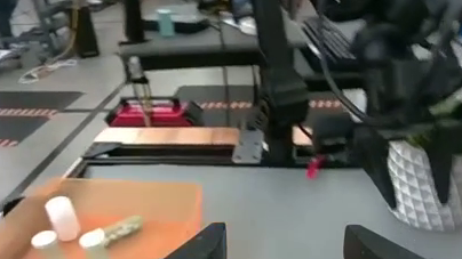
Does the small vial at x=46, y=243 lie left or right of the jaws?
left
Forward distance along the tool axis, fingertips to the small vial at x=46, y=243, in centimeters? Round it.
30
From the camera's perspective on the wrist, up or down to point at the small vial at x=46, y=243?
down
